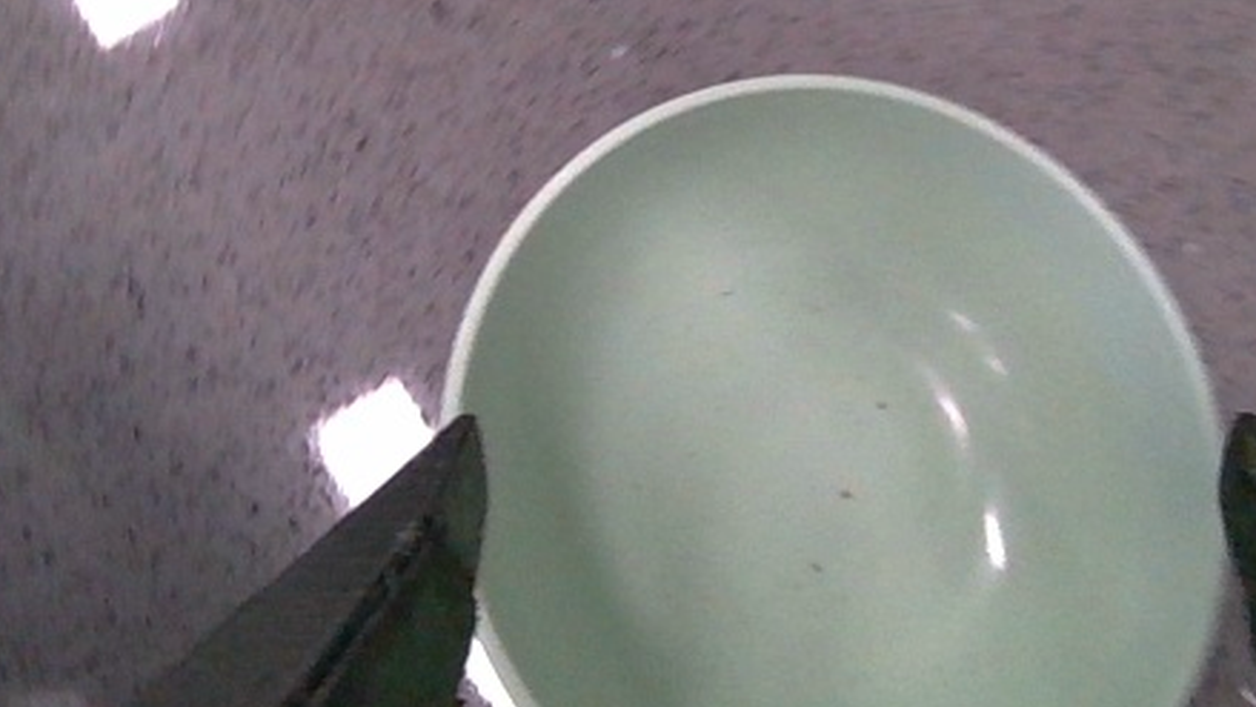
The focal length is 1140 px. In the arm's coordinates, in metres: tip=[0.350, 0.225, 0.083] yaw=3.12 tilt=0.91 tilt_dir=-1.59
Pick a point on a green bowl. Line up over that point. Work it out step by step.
Green bowl: pixel (839, 462)
Going straight down, the gripper lands at: (768, 561)
Error right in the image ≈ 0.015 m
Error up in the image ≈ 0.020 m
Image right, in the arm's axes = (cos(yaw), sin(yaw)) = (cos(3.12), sin(3.12)) = (-1.000, 0.022)
Image up, in the arm's axes = (-sin(yaw), cos(yaw)) = (-0.022, -1.000)
Move = error right · image right + error up · image up = 0.015 · (-1.000, 0.022) + 0.020 · (-0.022, -1.000) = (-0.015, -0.020) m
Goal = tip + move = (0.350, 0.225) + (-0.015, -0.020) = (0.335, 0.205) m
Distance to move = √((-0.015)² + (-0.020)²) = 0.025 m
Lined up already (within 0.02 m)? 0.025 ≥ 0.02, so no
